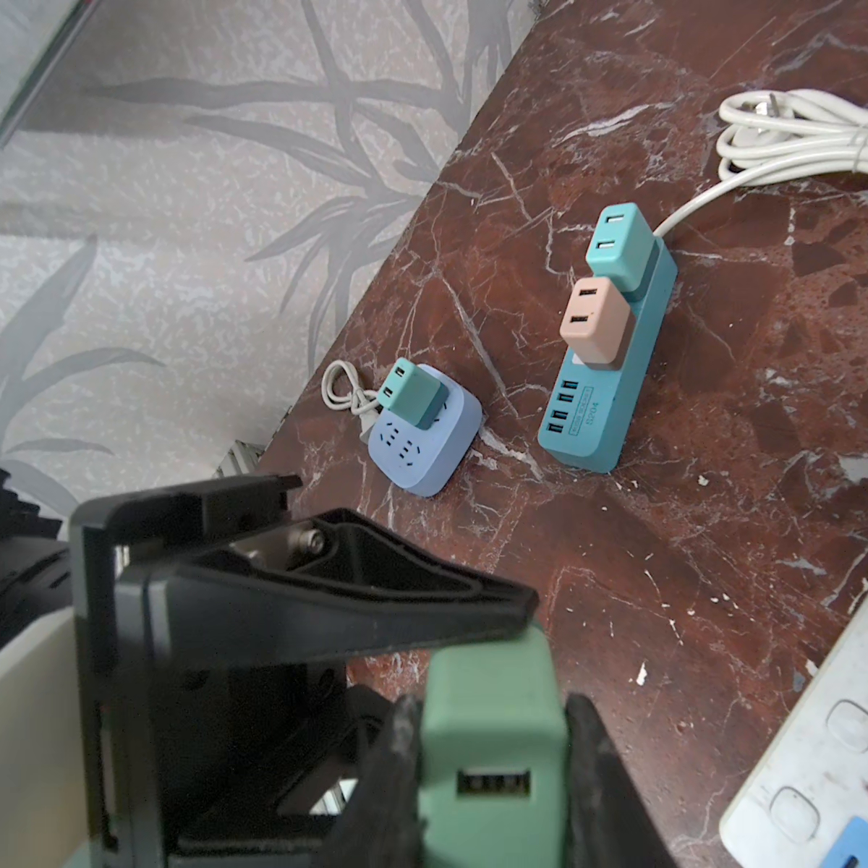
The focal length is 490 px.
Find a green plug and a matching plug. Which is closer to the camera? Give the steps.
Green plug: at (492, 790), depth ≈ 7.8 cm
Matching plug: at (598, 320), depth ≈ 29.7 cm
Compare the depths: 7.8 < 29.7
Closer to the camera: green plug
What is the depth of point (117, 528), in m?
0.11
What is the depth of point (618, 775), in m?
0.07
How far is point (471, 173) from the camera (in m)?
0.58
